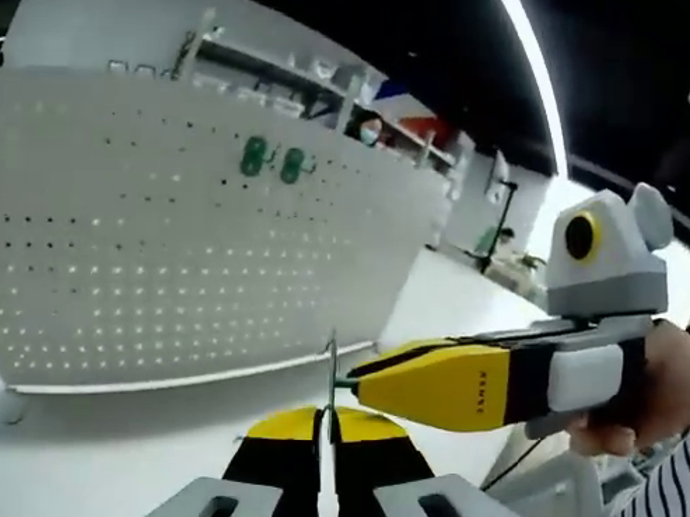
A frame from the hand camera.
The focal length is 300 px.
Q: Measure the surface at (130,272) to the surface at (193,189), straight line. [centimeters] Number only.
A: 11.0
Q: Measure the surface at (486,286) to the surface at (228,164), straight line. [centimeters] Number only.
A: 171.5
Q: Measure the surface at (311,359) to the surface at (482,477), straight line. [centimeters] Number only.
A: 37.1
